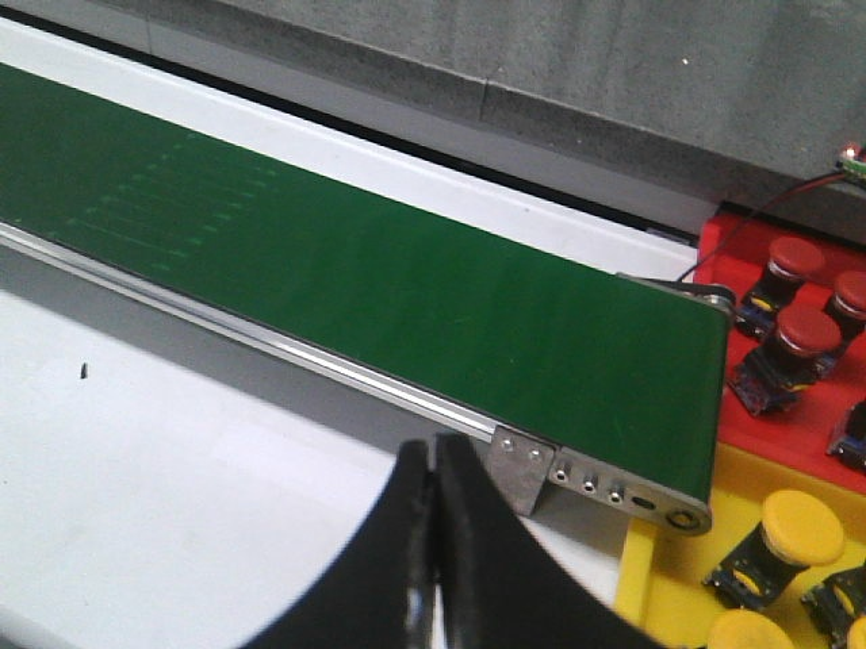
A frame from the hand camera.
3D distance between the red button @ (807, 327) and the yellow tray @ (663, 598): 19 cm
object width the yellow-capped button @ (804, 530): 4 cm
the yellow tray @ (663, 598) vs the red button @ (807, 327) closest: the yellow tray
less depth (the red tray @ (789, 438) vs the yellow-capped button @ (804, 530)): the yellow-capped button
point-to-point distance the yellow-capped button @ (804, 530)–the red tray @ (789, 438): 15 cm
